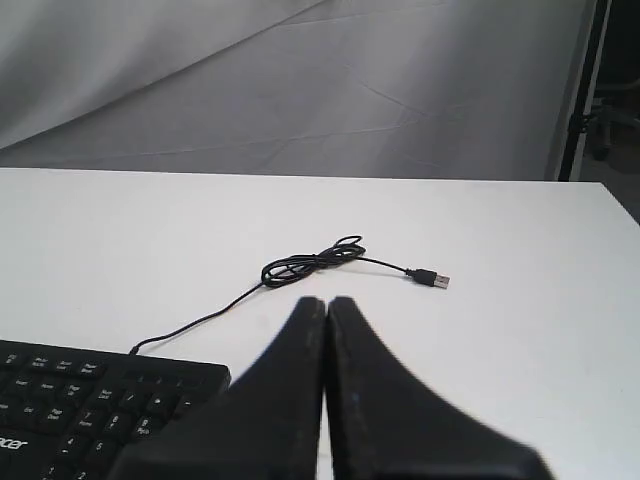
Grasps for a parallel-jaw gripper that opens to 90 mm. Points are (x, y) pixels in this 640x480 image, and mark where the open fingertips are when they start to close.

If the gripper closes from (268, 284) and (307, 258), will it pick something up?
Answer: No

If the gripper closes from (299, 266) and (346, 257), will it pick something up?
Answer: No

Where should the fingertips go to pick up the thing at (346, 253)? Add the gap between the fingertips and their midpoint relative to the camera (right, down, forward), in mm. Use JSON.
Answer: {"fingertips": [[285, 254], [321, 280]], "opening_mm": 61, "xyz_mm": [-17, 48, 501]}

